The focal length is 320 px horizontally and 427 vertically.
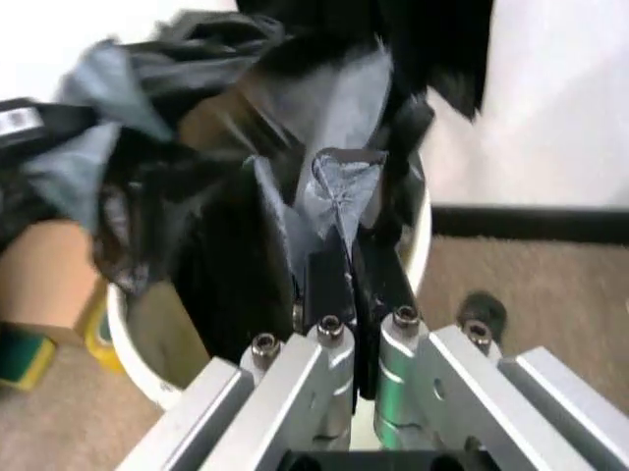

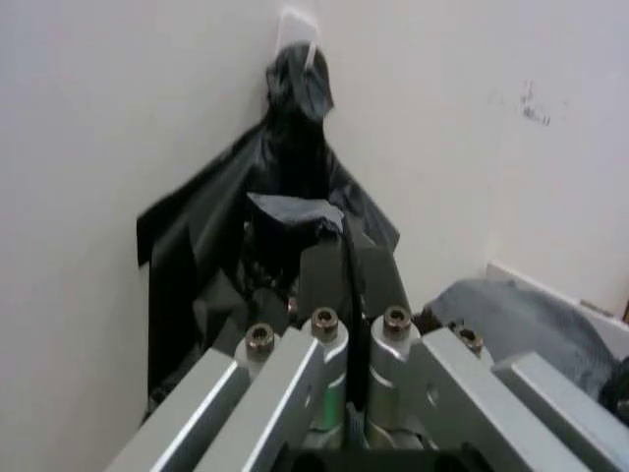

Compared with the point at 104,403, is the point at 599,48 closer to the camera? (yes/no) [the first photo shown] Yes
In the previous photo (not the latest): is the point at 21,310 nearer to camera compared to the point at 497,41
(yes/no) No
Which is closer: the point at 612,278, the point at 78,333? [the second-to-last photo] the point at 612,278
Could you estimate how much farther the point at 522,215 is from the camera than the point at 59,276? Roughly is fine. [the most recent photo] 42 cm, approximately.
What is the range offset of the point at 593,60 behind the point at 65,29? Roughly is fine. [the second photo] By about 46 cm.
